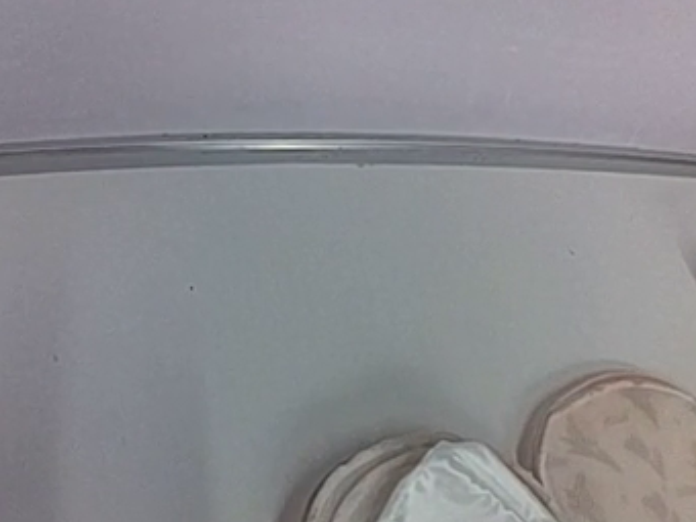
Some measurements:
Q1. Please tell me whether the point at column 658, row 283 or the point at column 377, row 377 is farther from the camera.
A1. The point at column 658, row 283

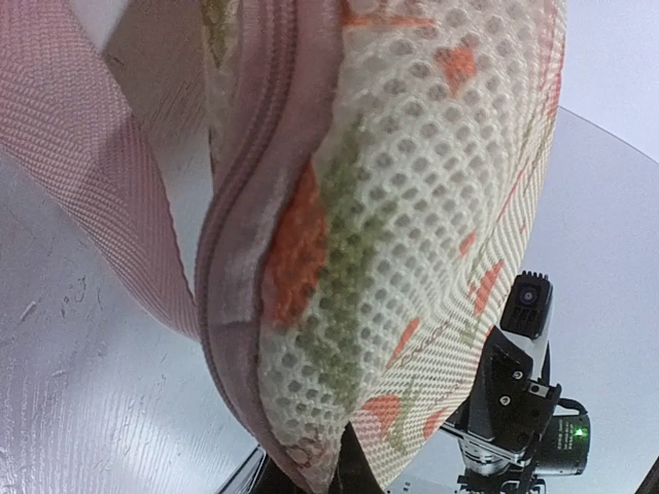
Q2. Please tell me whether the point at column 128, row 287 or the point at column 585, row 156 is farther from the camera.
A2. The point at column 585, row 156

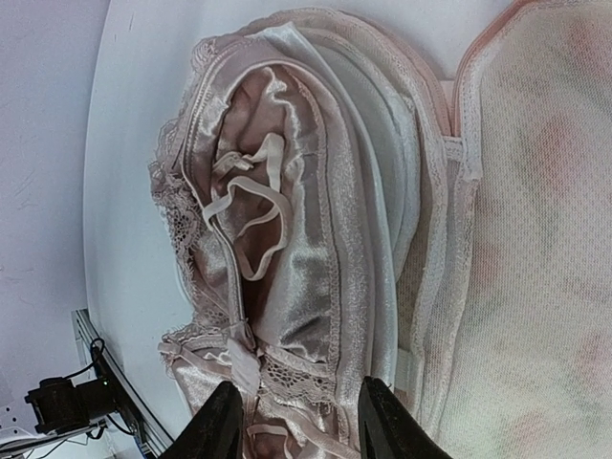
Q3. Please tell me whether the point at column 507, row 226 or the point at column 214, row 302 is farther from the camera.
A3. The point at column 214, row 302

